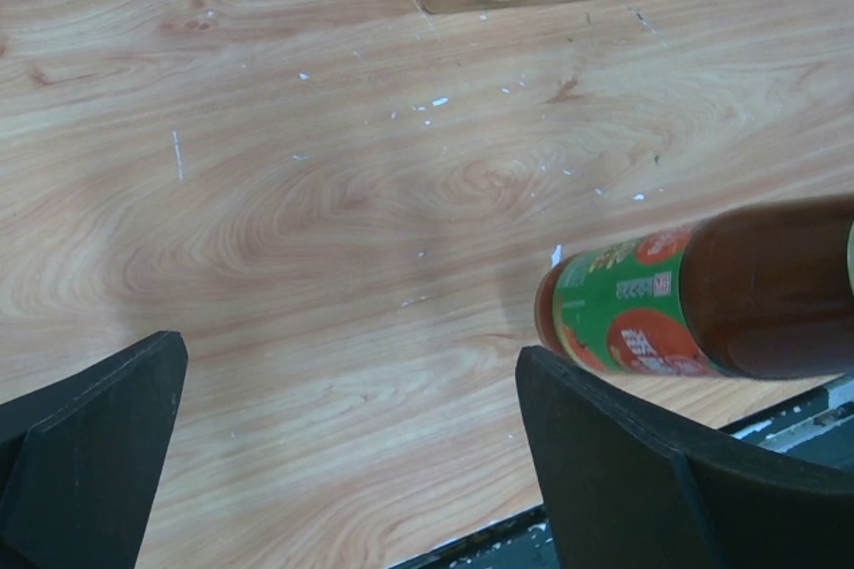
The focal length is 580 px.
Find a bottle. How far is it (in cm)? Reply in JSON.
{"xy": [757, 295], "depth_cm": 15.5}
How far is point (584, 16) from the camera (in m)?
0.320
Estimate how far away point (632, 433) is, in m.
0.088
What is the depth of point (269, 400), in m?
0.265
